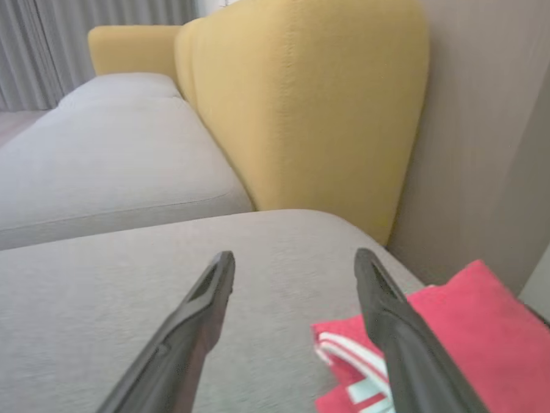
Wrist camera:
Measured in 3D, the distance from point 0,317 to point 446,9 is 69.8 centimeters.
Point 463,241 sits 52.7 centimeters from the camera.
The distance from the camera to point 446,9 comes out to 49.5 centimeters.
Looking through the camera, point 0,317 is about 24.2 centimeters away.
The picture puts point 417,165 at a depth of 60.3 centimeters.
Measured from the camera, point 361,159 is 56.7 centimeters away.
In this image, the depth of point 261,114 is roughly 56.5 centimeters.
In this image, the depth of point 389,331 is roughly 7.5 centimeters.
